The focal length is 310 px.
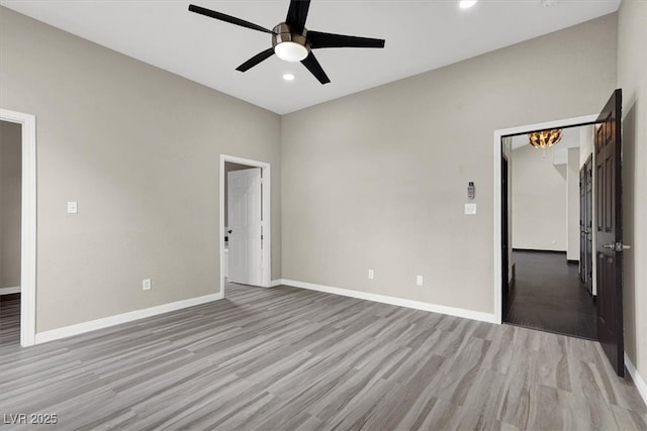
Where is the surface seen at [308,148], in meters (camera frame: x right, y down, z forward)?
(-0.27, -1.21, 5.57)

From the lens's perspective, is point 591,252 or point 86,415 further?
point 591,252

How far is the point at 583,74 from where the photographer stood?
3.20 m

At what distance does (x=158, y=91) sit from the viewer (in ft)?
13.5

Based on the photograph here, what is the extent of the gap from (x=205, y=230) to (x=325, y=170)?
219 centimetres

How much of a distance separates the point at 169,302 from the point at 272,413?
2.82 metres

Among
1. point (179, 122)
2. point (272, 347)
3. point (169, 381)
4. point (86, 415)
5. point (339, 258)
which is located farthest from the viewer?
point (339, 258)

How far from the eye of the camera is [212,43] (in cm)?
355

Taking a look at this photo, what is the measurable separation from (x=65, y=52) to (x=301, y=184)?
354cm

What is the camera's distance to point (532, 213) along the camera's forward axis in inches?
442

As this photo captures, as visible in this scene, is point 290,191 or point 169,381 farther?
point 290,191

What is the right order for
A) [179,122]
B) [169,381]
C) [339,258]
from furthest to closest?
[339,258], [179,122], [169,381]

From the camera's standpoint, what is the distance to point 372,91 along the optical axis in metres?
4.78

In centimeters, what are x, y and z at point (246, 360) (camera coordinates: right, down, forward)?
(-69, 130, 275)

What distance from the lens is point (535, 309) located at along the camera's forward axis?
4156mm

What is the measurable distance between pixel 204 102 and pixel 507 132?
4.17 meters

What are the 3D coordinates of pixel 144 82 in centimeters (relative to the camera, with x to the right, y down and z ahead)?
(-231, -172, 397)

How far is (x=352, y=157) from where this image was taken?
16.4ft

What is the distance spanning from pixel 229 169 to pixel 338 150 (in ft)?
9.25

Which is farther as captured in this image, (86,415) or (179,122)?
(179,122)

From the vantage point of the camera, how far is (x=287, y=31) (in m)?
2.31

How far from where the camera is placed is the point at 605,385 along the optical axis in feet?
7.59

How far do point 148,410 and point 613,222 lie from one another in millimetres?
3747
